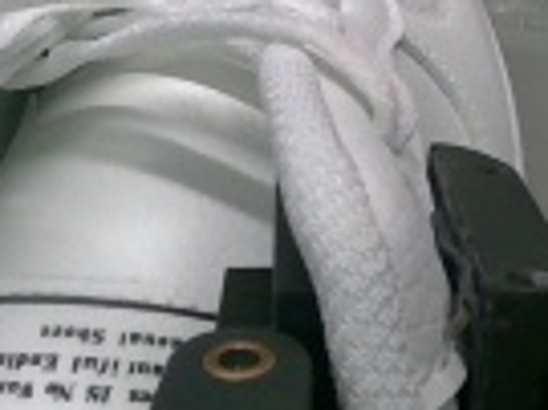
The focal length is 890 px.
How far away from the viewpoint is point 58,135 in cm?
13.0

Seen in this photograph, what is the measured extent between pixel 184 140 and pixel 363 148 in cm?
3.4

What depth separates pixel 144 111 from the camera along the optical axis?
0.132 meters

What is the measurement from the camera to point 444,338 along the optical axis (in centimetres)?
8.4

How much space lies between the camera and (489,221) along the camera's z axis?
90 mm

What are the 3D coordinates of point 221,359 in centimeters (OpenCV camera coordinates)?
(-0.5, 1.3, 7.8)

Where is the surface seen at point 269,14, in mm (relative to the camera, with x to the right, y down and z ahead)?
(0, -28, 130)

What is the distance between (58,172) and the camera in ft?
0.405

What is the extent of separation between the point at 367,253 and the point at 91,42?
0.069 m

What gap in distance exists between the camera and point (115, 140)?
0.419 ft

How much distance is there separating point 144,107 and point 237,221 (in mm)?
26

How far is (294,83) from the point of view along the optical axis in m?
0.107

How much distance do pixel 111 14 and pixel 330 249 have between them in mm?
74

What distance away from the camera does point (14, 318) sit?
10.0 cm

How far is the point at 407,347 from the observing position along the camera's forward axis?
0.265 ft

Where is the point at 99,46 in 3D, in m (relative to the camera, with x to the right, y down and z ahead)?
(-0.026, -0.024, 0.134)
